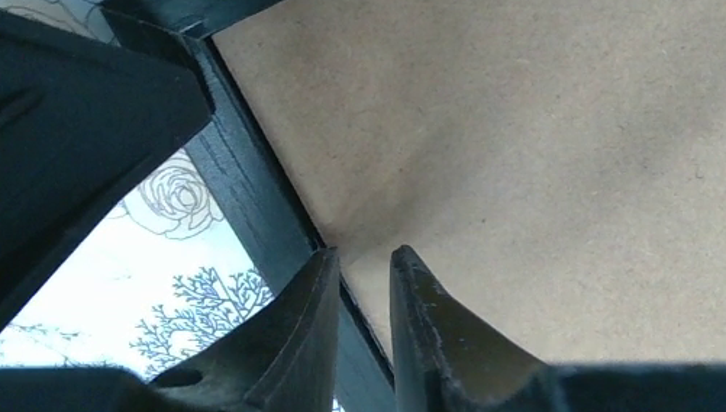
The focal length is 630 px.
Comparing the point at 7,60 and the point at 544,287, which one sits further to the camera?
the point at 544,287

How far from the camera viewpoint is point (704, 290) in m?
0.168

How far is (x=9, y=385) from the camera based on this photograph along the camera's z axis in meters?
0.033

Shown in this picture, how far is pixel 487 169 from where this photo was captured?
14.9cm

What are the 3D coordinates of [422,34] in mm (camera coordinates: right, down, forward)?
(13, -37, 135)

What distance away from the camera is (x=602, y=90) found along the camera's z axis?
0.467 ft

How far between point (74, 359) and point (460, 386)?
146mm

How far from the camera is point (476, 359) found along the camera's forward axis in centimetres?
8.1

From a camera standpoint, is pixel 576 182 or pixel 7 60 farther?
pixel 576 182

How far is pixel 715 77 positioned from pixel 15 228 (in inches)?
5.79

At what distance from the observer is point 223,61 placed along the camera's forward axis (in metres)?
0.135

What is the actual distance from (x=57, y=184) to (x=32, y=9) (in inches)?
2.16

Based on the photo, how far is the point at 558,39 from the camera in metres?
0.137

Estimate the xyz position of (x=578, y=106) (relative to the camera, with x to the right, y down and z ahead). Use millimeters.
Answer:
(50, -23, 144)

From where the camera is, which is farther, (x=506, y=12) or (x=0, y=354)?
(x=0, y=354)

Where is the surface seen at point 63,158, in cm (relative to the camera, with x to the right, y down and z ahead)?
(-5.0, -0.8, 10.5)

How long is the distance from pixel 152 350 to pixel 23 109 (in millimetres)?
98

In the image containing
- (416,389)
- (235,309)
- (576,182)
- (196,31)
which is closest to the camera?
(416,389)

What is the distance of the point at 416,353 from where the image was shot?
87 mm

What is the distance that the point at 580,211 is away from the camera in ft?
0.509

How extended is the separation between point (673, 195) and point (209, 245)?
11.8 cm

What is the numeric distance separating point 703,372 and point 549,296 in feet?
0.449

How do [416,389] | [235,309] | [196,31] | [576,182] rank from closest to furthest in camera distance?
[416,389] < [196,31] < [576,182] < [235,309]
